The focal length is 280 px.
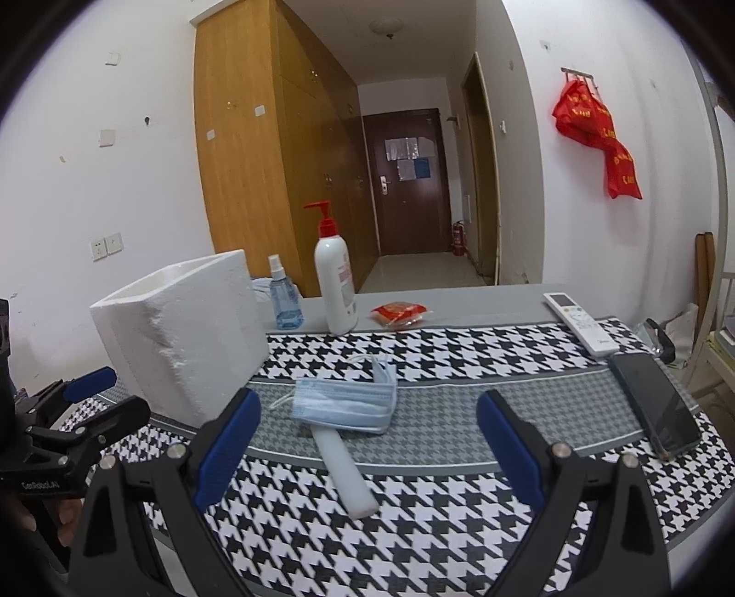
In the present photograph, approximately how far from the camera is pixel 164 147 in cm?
103.3

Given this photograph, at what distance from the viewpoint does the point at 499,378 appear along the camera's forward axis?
28.5 cm

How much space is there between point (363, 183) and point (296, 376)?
128.00 inches

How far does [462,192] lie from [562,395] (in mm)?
3562

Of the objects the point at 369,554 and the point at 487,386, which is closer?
the point at 369,554

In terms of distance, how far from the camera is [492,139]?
63.44 inches

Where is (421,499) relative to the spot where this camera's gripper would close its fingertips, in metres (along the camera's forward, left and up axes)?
(0.045, -0.039, -0.103)

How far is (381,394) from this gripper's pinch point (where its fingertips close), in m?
0.114

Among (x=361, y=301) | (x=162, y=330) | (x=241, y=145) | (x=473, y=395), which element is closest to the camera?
(x=162, y=330)

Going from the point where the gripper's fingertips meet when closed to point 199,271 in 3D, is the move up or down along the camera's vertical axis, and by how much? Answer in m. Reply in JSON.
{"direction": "up", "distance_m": 0.081}

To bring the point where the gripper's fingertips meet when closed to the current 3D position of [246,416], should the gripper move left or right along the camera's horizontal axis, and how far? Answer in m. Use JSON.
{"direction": "left", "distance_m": 0.047}

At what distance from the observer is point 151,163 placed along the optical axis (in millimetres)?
979

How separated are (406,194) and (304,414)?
3.771 m

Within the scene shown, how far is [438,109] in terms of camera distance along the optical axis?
2.947m

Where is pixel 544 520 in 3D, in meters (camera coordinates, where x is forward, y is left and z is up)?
(0.041, -0.040, -0.048)

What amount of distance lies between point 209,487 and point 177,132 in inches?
72.13

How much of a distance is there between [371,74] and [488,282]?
2.974 metres

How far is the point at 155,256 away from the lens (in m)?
1.105

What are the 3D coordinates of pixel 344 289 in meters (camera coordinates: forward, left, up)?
(0.411, 0.034, 0.034)

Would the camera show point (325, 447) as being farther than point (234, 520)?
Yes

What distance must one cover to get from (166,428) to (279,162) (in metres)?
1.397

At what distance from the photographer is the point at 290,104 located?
1.279 meters

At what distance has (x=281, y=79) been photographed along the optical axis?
1.136m

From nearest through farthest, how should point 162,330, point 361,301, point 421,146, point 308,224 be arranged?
point 162,330 < point 361,301 < point 308,224 < point 421,146

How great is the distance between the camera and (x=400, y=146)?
328.8 cm

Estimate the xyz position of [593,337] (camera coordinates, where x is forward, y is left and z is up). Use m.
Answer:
(0.281, -0.297, -0.032)
